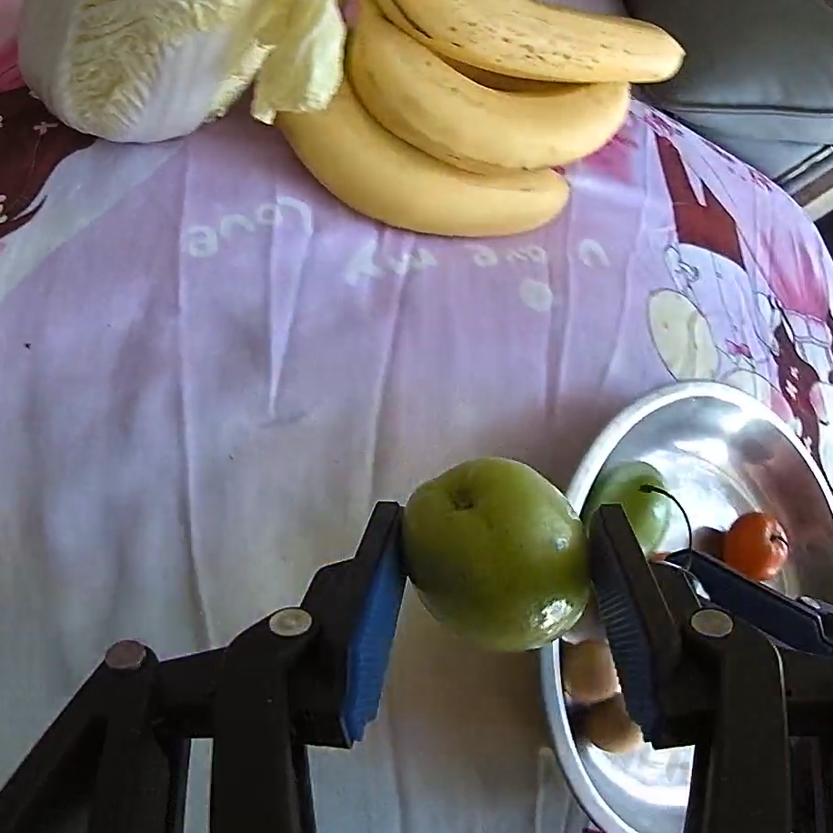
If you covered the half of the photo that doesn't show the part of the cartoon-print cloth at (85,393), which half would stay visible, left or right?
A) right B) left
B

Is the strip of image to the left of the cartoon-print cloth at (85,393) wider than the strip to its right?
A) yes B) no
B

